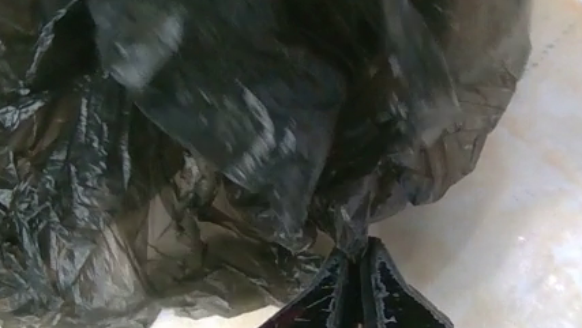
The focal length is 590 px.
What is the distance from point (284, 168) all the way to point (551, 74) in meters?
0.105

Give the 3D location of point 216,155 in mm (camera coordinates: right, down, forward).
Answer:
(-13, -1, 114)

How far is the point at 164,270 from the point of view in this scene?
0.140 meters

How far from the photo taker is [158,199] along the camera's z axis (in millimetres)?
137

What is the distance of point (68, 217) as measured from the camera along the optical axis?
135mm

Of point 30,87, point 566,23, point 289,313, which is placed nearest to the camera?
point 289,313

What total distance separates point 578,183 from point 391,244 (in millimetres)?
61

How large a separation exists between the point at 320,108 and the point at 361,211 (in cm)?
3.1

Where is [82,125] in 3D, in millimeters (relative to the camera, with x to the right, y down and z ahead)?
(-44, -8, 134)

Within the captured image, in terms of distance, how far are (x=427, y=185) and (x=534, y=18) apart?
71mm

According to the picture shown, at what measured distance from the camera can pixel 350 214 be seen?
0.132 m

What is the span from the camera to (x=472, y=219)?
0.180m

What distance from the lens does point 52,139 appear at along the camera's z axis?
5.31 inches

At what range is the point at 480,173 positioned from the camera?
0.586 ft

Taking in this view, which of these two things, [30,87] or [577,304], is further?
[577,304]

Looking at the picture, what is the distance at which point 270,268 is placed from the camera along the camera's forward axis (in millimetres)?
147

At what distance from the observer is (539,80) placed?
0.570ft

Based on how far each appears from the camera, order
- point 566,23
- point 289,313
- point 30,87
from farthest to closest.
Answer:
point 566,23, point 30,87, point 289,313

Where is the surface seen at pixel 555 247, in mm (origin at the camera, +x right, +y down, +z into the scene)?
(82, 26, 173)

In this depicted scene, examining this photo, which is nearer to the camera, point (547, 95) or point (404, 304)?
point (404, 304)

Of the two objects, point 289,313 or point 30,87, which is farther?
point 30,87

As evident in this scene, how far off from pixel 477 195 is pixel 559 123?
34mm
